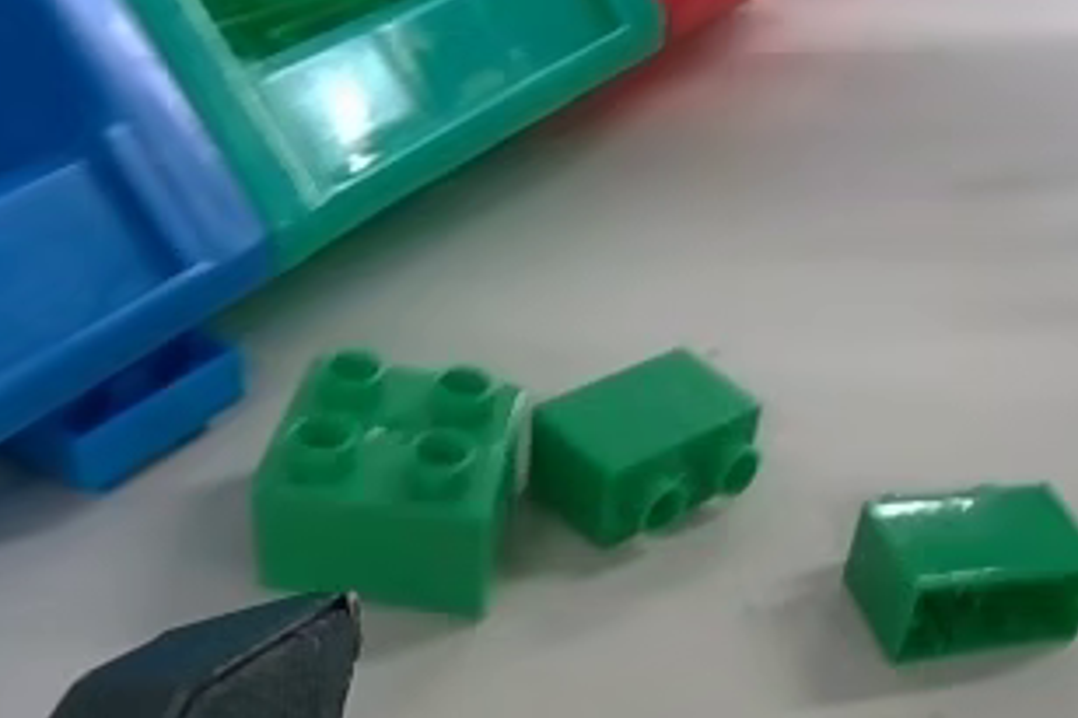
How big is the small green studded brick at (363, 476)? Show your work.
Actual size ≈ 3.2 cm
Opposite edges: (263, 462), (509, 497)
Size in pixels = √((509 − 263)² + (497 − 462)²) = 248 px
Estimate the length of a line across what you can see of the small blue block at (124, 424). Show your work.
Actual size ≈ 3.2 cm
Opposite edges: (47, 472), (241, 354)
Size in pixels = √((241 − 47)² + (472 − 354)²) = 227 px
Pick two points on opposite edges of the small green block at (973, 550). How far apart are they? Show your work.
Actual size ≈ 2.2 cm
Opposite edges: (967, 492), (985, 649)
Size in pixels = √((985 − 967)² + (649 − 492)²) = 158 px
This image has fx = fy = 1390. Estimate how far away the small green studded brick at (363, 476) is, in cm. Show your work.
Depth = focal length × actual size / size in pixels = 1390 × 3.2 / 248 = 17.9 cm
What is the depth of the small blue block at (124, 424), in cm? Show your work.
Depth = focal length × actual size / size in pixels = 1390 × 3.2 / 227 = 19.6 cm
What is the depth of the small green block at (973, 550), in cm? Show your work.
Depth = focal length × actual size / size in pixels = 1390 × 2.2 / 158 = 19.4 cm
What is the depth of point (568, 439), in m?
0.20
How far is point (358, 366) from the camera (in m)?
0.20
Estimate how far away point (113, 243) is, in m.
0.18
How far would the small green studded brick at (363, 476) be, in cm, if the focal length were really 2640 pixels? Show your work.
Depth = focal length × actual size / size in pixels = 2640 × 3.2 / 248 = 34.1 cm
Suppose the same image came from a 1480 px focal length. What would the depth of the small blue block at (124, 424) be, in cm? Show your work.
Depth = focal length × actual size / size in pixels = 1480 × 3.2 / 227 = 20.9 cm
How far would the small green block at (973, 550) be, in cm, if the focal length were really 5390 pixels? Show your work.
Depth = focal length × actual size / size in pixels = 5390 × 2.2 / 158 = 75.1 cm
